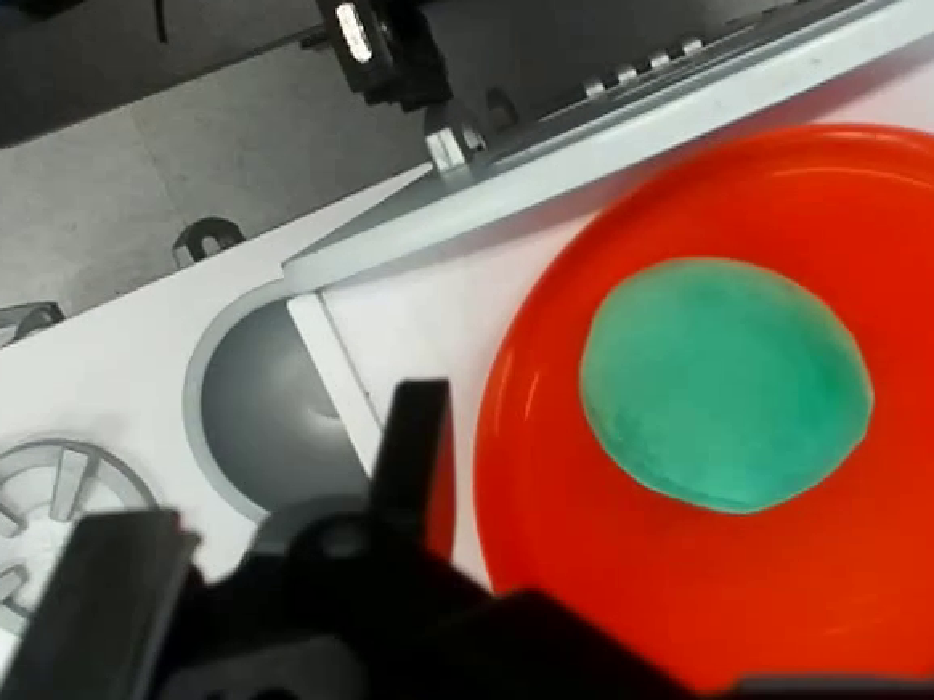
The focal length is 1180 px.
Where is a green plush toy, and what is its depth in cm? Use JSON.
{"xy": [727, 386], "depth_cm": 26.0}
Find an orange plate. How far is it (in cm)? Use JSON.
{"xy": [933, 567], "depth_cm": 32.1}
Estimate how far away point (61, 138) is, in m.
1.143
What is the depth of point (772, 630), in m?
0.327
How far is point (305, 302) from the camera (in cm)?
31.7
